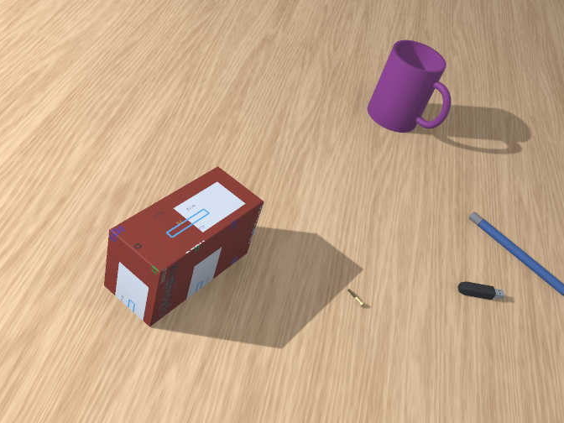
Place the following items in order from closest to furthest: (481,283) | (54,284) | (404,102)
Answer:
(54,284)
(481,283)
(404,102)

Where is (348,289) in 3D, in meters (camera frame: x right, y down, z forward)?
(0.066, 0.077, 0.624)

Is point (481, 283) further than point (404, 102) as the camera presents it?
No

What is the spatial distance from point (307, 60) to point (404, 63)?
18.0cm

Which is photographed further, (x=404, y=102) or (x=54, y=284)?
(x=404, y=102)

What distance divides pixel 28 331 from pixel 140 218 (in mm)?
126

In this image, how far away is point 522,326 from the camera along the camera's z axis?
2.144 feet

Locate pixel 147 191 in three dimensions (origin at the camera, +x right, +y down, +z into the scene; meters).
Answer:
(-0.139, -0.020, 0.653)

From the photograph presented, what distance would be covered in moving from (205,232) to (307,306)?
5.30 inches

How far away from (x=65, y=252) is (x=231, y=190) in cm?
16.0

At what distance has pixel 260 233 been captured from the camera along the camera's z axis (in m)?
0.65

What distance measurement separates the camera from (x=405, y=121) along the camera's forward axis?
0.84 metres

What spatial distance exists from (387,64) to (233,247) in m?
0.37

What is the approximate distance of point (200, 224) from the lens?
1.758ft

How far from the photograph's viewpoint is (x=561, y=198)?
838 millimetres

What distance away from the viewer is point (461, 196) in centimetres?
78.4

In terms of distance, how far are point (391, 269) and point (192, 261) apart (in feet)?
0.77

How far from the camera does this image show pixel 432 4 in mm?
1180

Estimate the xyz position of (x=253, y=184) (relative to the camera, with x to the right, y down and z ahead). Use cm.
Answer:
(-3.1, -3.0, 70.2)

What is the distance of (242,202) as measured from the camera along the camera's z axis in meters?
0.57

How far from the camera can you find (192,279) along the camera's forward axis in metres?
0.55

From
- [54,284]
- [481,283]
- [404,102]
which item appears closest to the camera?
[54,284]
